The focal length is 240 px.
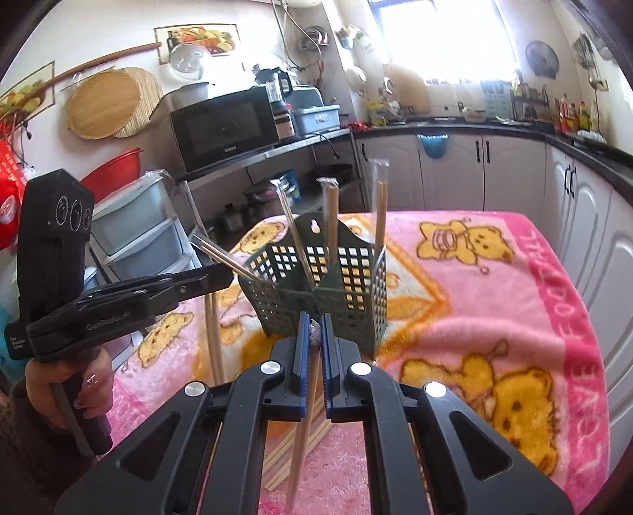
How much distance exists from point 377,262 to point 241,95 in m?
0.872

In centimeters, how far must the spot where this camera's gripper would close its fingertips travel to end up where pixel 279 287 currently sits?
15.7

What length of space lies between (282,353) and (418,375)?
0.219 metres

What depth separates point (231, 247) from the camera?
1036 mm

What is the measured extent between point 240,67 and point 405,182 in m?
1.306

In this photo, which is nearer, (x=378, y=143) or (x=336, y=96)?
(x=378, y=143)

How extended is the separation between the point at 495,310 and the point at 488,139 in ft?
4.023

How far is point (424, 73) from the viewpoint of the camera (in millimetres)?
1345

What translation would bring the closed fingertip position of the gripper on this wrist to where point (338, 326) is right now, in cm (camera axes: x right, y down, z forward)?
(2.7, 4.0, 14.4)

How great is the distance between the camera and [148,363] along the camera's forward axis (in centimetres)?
34.5

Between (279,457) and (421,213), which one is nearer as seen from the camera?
(279,457)

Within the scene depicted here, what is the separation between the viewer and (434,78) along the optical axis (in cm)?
132.1

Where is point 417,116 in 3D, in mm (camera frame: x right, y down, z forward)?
(821, -1138, 1548)

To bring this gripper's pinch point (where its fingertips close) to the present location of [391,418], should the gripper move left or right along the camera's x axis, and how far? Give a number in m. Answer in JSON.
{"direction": "right", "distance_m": 0.020}

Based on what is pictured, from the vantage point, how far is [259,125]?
2.697 ft

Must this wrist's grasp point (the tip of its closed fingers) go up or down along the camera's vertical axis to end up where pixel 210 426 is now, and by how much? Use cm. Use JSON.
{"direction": "down", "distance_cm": 1.8}

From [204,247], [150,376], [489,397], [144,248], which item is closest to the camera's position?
[489,397]

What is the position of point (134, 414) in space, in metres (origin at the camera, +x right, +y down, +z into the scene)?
(-0.287, 0.245, 0.247)

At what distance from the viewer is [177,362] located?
0.339 metres

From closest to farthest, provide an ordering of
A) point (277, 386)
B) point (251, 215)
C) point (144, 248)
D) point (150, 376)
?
point (277, 386), point (150, 376), point (144, 248), point (251, 215)

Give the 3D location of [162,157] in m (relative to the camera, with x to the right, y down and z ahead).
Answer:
(-0.649, -0.441, 0.823)

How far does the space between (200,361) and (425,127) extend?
150.1cm

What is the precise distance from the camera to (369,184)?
5.283 feet

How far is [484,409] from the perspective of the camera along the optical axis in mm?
171

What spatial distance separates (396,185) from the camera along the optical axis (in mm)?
1503

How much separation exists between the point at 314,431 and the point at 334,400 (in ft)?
0.644

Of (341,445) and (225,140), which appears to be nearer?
(341,445)
